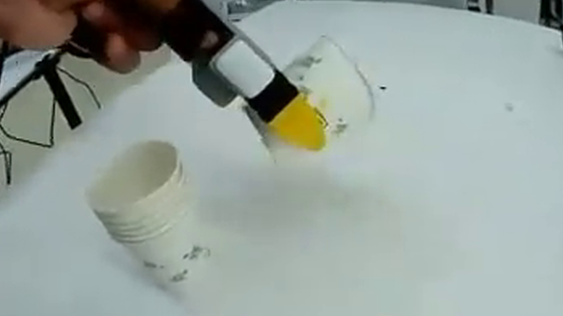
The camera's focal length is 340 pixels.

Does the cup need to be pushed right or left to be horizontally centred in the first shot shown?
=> right
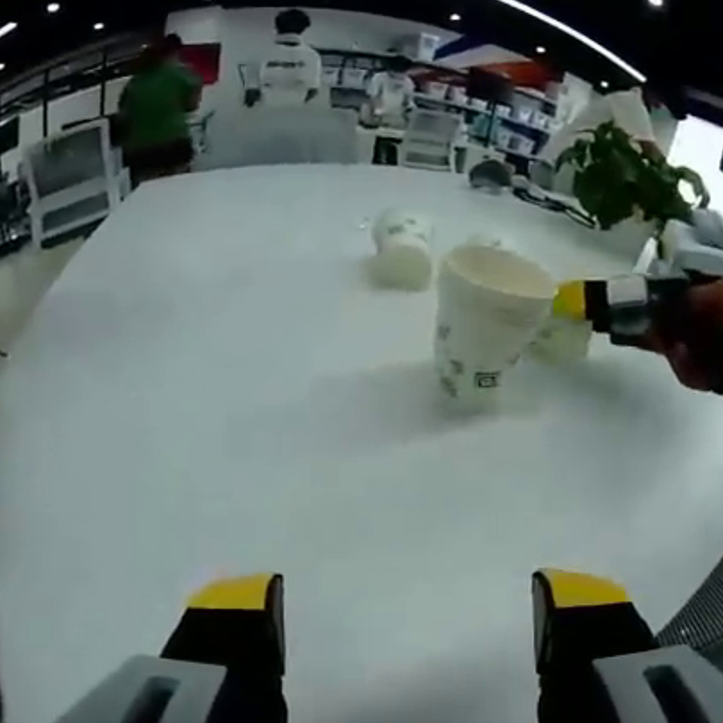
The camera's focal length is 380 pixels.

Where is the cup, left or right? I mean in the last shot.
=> right
